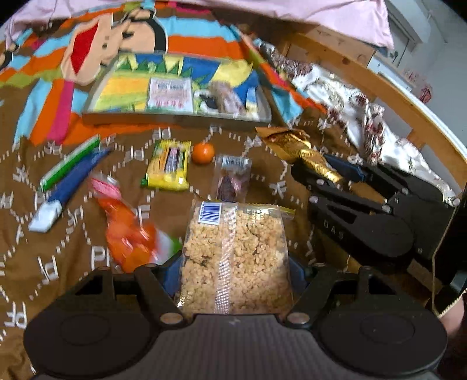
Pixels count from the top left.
farther one between the yellow cracker packet at x=166, y=172 and the wooden bed rail:
The wooden bed rail
the orange at x=203, y=150 measured width:
3.3 cm
the orange at x=203, y=150 → the wooden bed rail at x=338, y=63 length:
54.0 cm
